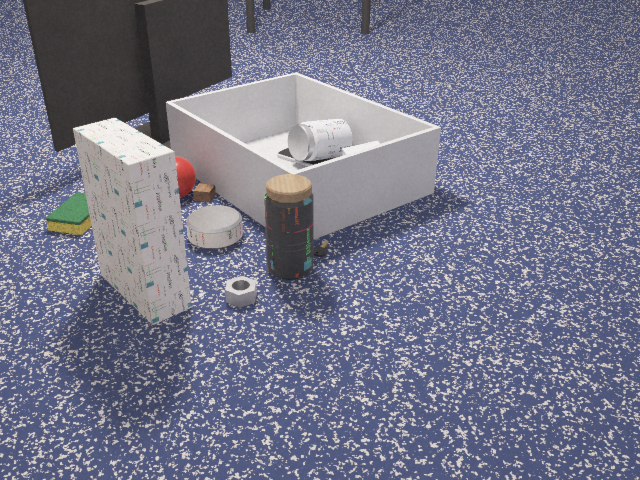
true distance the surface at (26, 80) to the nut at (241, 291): 1.21 metres
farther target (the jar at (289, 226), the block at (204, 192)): The block
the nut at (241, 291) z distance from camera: 0.84 metres
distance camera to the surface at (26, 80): 1.70 metres
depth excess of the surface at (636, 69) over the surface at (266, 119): 0.44 metres
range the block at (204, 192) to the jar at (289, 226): 0.29 metres
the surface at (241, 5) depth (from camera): 2.55 metres
